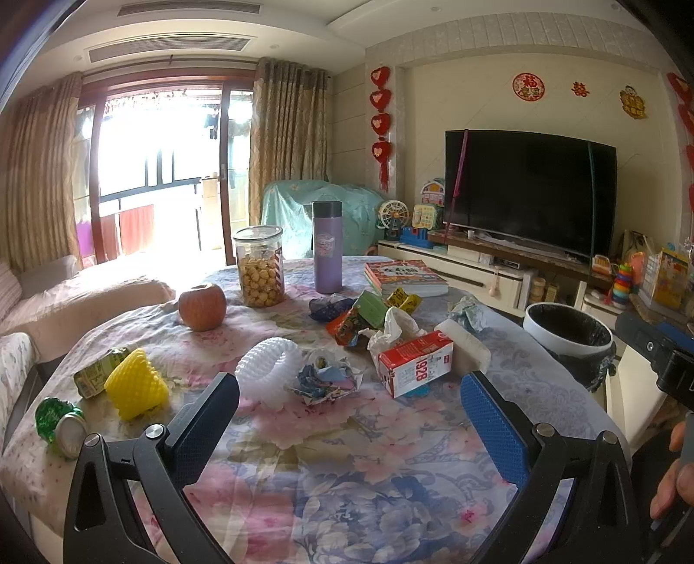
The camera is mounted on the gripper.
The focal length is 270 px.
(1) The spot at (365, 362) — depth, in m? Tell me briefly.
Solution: 0.35 meters, roughly.
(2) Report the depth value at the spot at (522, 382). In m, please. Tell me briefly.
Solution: Maybe 0.32 meters.
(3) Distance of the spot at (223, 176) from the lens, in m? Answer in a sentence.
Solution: Its depth is about 2.12 meters.
